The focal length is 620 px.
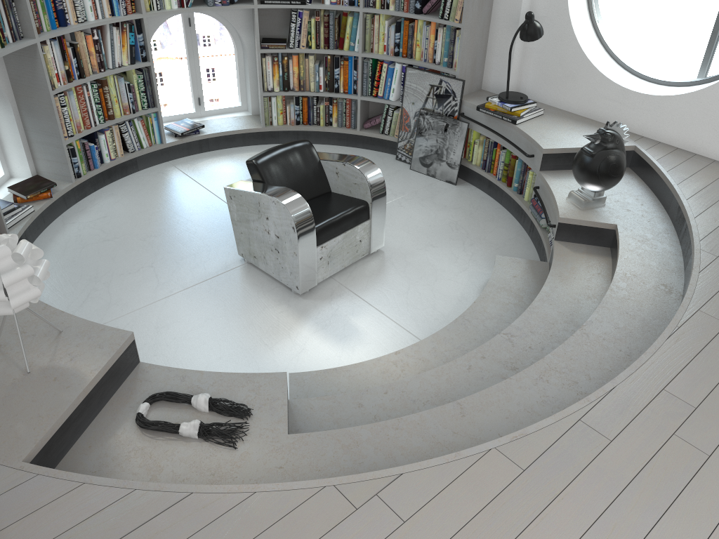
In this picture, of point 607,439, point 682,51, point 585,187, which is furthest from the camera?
point 682,51

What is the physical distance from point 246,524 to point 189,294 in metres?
2.29

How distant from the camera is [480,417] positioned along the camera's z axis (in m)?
2.54

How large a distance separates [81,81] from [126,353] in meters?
2.93

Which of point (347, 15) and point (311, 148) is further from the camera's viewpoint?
point (347, 15)

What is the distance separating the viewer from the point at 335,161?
168 inches

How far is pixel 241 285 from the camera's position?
411cm

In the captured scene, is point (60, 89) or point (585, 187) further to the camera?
point (60, 89)

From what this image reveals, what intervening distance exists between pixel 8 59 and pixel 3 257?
2.88 m

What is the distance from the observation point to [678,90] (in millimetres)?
4426

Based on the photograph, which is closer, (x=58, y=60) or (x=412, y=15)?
(x=58, y=60)

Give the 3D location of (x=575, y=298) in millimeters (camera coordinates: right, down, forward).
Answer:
(1216, 269, 3506)

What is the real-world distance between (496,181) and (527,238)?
2.13 feet

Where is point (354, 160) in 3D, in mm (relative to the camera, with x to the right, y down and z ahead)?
(-36, -615, 4228)

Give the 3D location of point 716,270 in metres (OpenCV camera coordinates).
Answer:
(1.81, 0.10, 3.16)

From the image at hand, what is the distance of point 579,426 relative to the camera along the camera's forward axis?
90.1 inches

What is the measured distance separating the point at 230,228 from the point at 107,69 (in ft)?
5.46

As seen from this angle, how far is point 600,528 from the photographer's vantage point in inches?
76.7

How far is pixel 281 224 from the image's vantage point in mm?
3811

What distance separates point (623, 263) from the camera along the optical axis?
3.50m

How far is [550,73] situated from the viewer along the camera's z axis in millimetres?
4996

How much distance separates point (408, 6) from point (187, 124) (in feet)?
7.42

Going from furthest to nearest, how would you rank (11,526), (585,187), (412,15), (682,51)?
(682,51), (412,15), (585,187), (11,526)
